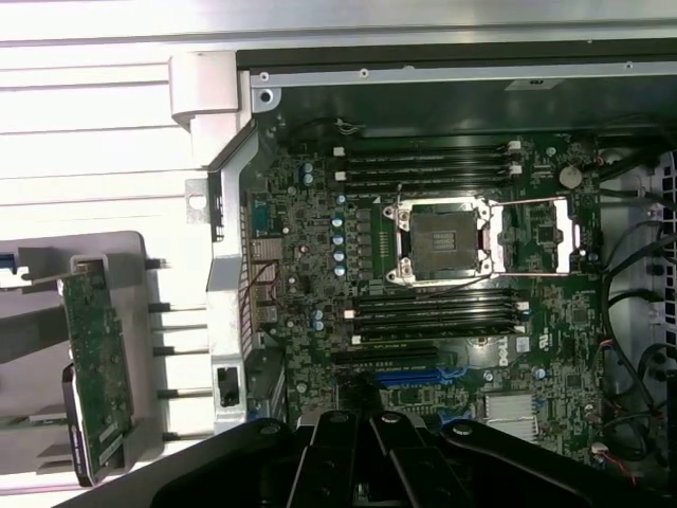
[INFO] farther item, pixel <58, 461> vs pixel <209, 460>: pixel <58, 461>
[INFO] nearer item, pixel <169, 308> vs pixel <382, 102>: pixel <382, 102>
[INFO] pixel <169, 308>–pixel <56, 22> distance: 27 centimeters
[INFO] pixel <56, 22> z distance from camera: 37 centimeters
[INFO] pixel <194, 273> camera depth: 38 centimeters
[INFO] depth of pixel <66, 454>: 35 centimeters
